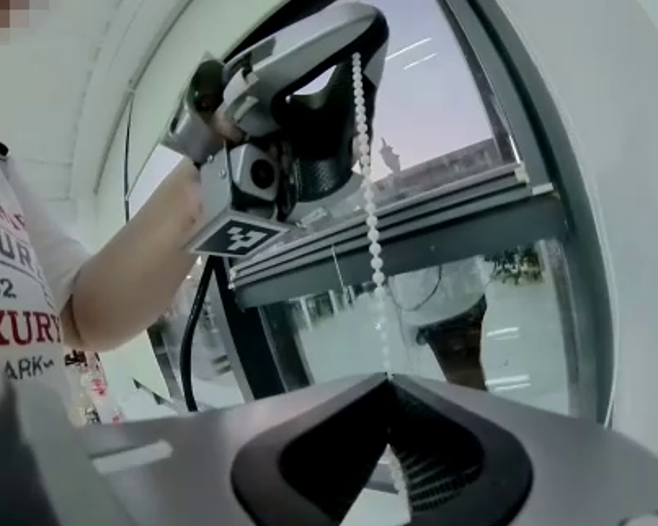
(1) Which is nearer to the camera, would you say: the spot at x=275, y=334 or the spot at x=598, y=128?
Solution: The spot at x=598, y=128 is closer.
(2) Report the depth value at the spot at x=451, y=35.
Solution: The spot at x=451, y=35 sits about 33 cm away.
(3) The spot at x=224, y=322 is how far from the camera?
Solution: Somewhere near 76 cm.
